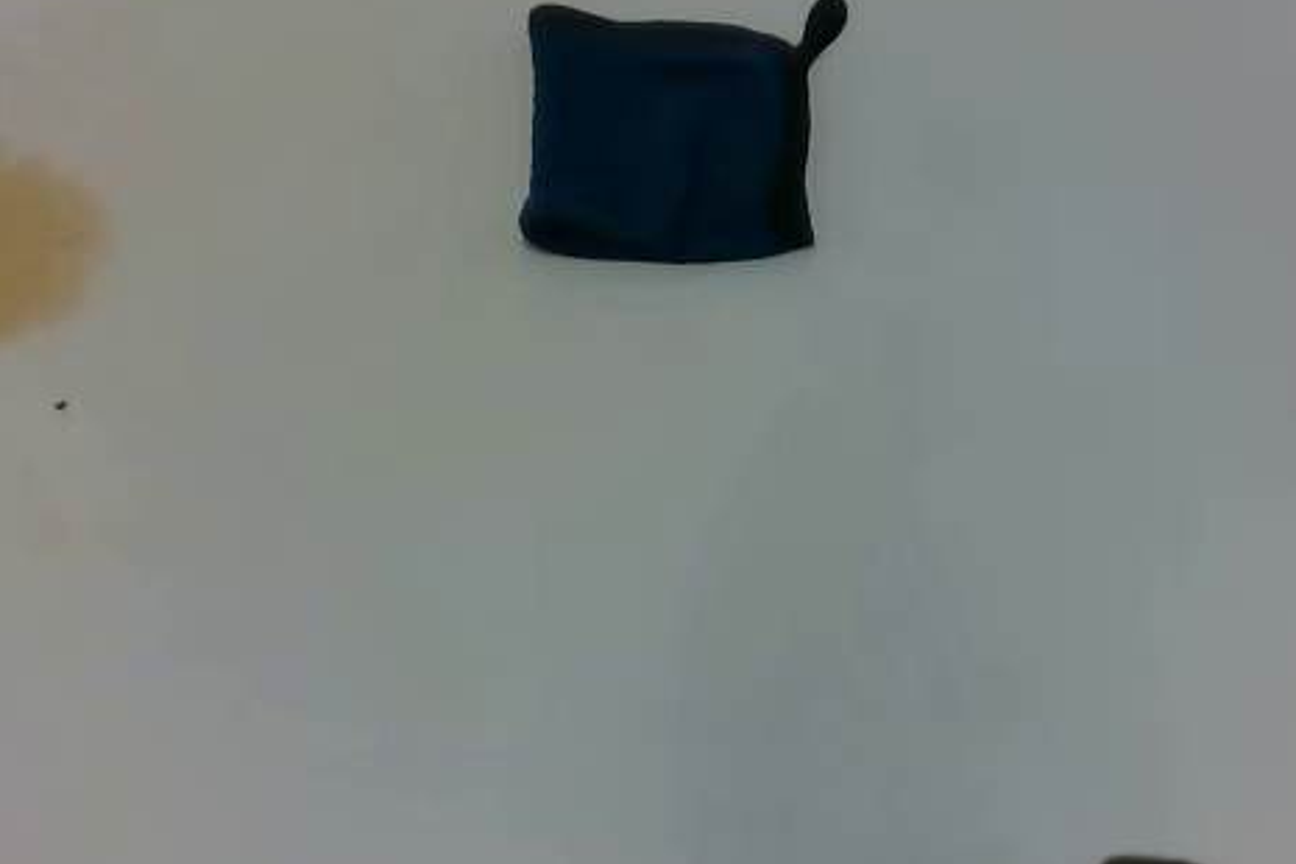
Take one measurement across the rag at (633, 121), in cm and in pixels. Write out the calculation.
Real size ≈ 10.6 cm
Opposite edges: (529, 117), (810, 129)
Size in the image = √((810 − 529)² + (129 − 117)²) = 281 px
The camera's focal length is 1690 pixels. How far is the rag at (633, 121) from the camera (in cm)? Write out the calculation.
Distance from the camera = focal length × real size / size in the image = 1690 × 10.6 / 281 = 63.8 cm
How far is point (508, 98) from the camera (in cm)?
65.4
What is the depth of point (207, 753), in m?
0.508
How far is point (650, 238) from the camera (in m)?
0.609
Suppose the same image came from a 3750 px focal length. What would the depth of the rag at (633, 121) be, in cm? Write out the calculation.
Distance from the camera = focal length × real size / size in the image = 3750 × 10.6 / 281 = 141.5 cm
